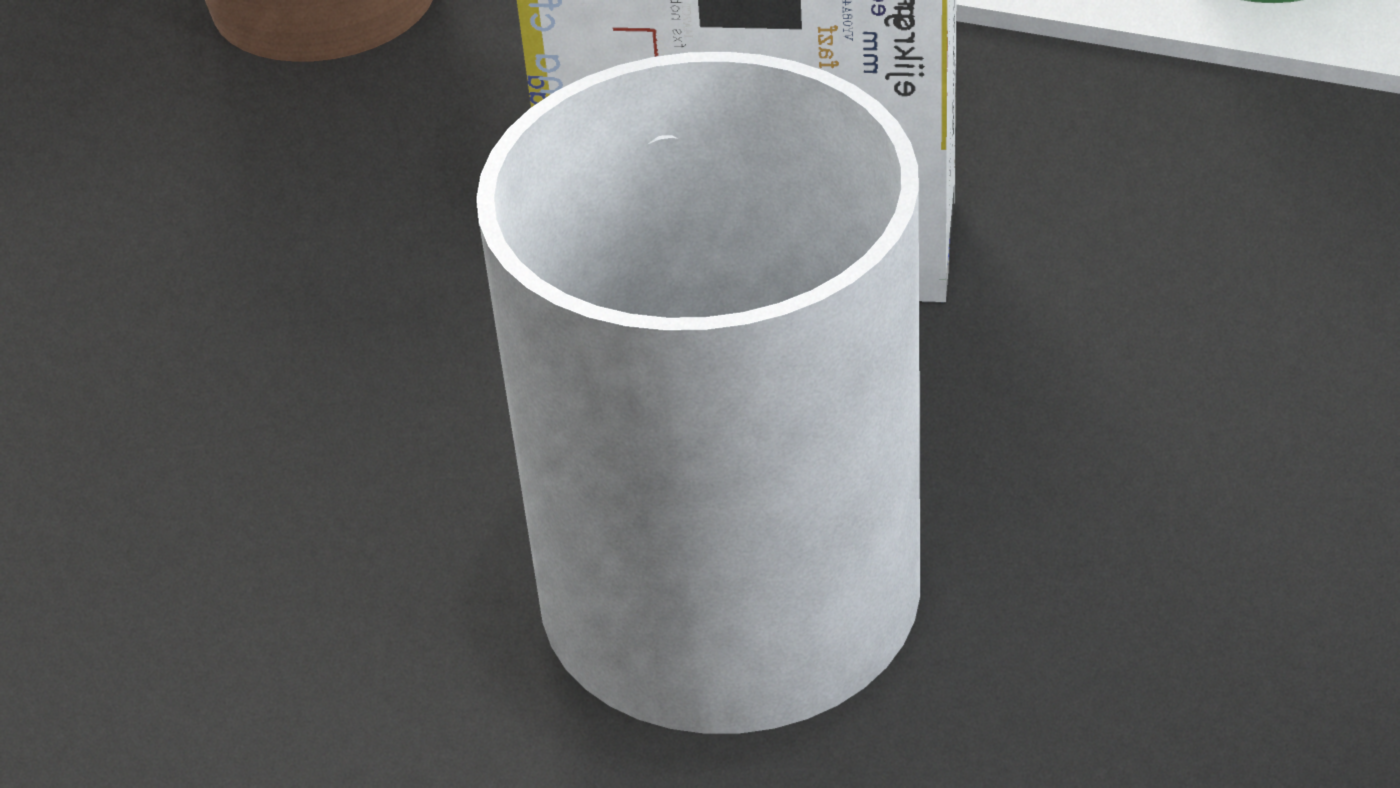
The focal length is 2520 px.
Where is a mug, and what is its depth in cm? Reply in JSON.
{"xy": [721, 434], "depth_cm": 43.4}
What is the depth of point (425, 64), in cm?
65.7
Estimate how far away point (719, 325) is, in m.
0.417
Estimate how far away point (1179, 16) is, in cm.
64.3
